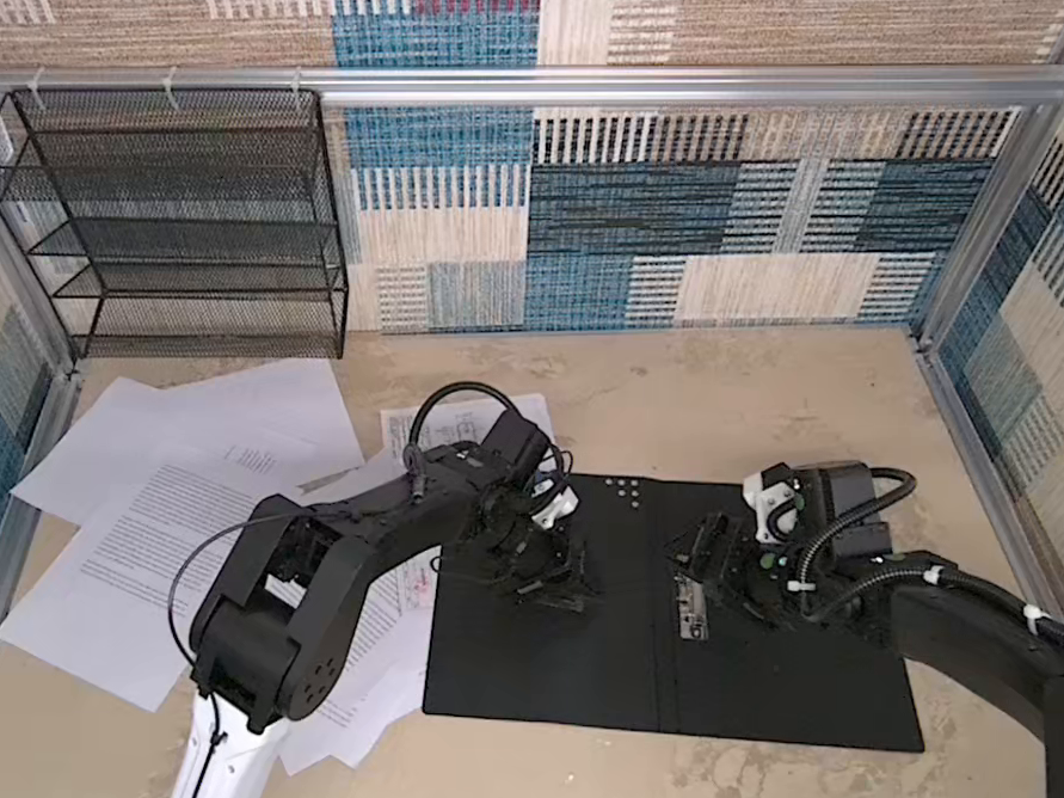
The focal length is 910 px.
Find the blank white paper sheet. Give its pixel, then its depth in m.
(130, 423), 1.159 m
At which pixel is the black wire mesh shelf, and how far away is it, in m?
(159, 222), 1.127 m
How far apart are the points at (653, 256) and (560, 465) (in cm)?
42.5
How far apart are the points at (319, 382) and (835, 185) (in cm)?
69.3
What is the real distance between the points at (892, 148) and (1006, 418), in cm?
36.1
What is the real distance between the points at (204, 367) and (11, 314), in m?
0.24
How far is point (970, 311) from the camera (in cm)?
118.7
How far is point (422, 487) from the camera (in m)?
0.70
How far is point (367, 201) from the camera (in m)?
1.11
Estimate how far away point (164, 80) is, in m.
0.93
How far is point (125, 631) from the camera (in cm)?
58.0
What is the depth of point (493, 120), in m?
1.03
